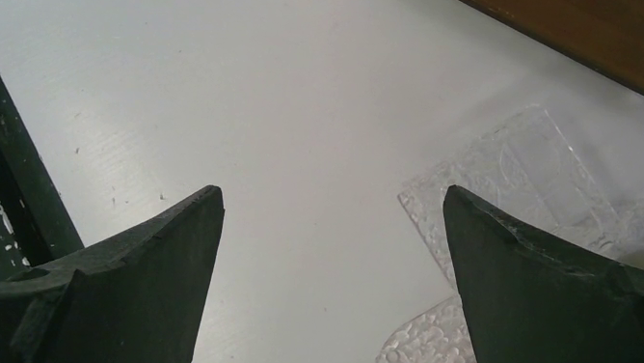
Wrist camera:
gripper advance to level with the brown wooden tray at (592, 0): 214 mm.
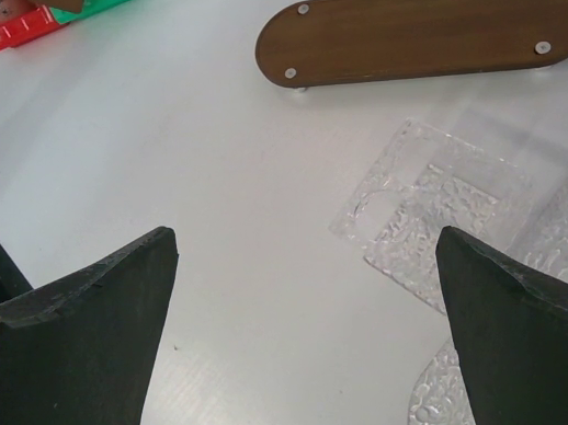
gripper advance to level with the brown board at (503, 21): 281 mm.
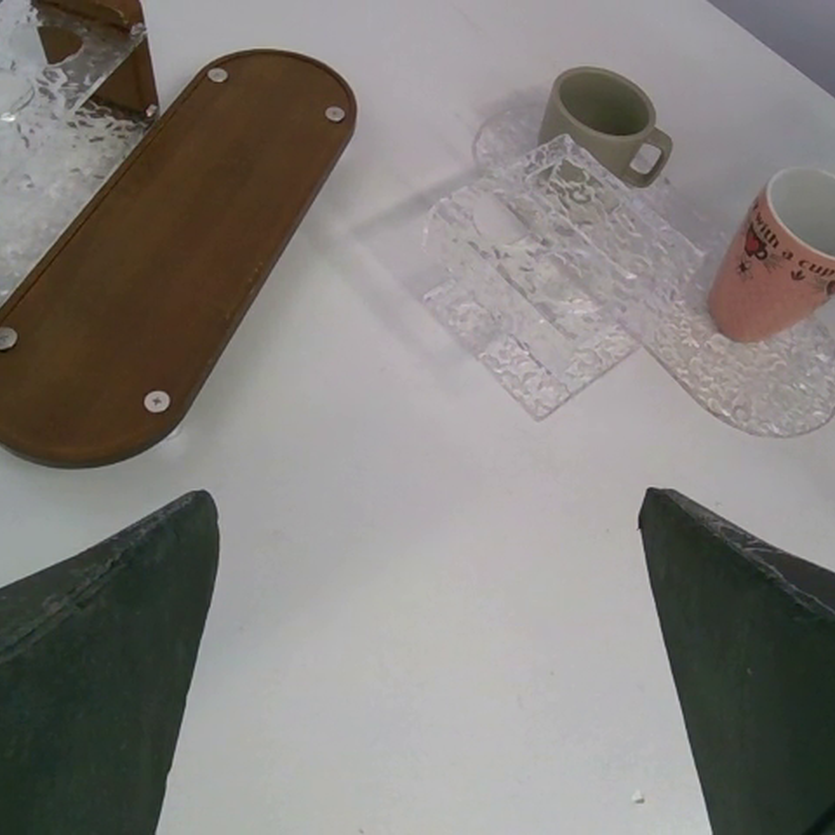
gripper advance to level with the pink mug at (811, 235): 254 mm.
